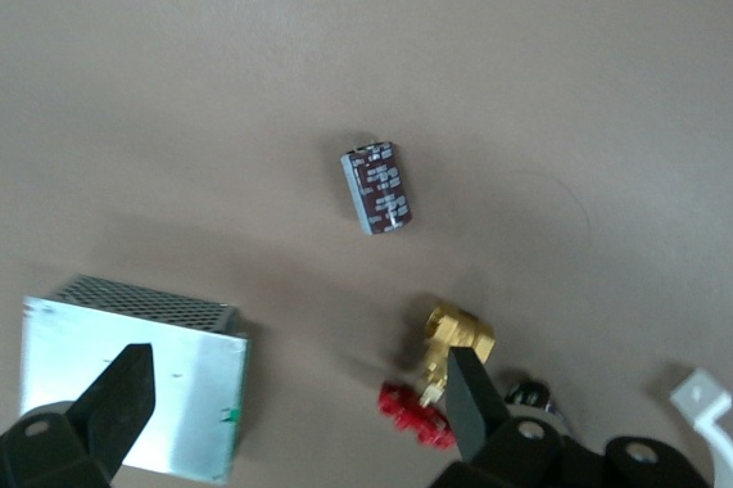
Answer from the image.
Question: Which gripper side, left or right, should face the brass valve for a sideways push, as the camera sees it?
Answer: right

Question: To approach the brass valve from its side facing toward the gripper, should you come in from the left or right, in the camera's view?
Answer: left

